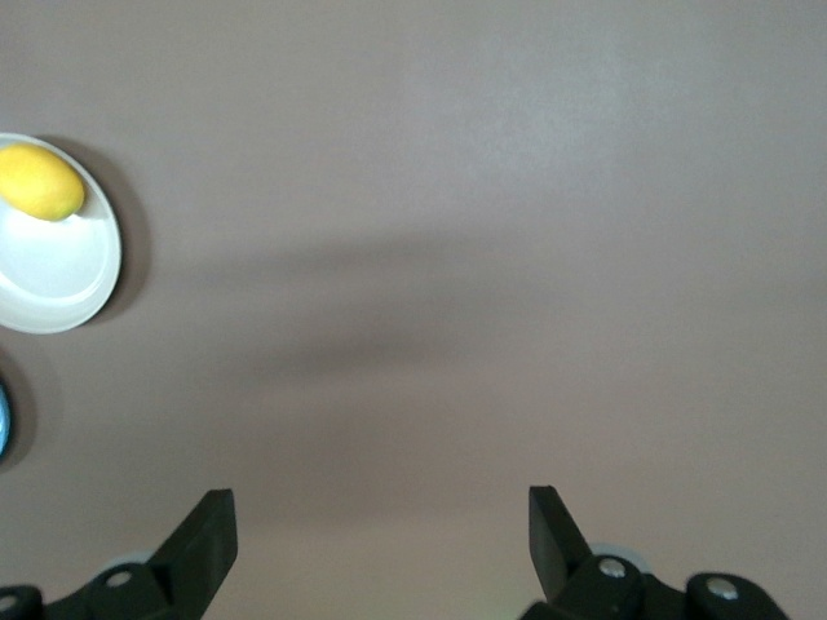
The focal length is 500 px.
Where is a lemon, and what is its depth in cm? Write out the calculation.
Position in the image: (41, 186)
Endpoints: (41, 147), (41, 218)
Apparent size = 218 - 147 = 71 px
True size: about 6.6 cm
Distance = focal length * true size / apparent size = 500 * 6.6 / 71 = 46.5 cm
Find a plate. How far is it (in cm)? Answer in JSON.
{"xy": [58, 265], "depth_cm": 51.5}
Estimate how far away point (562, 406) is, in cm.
52.3
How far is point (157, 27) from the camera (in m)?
0.457
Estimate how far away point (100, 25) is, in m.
0.460
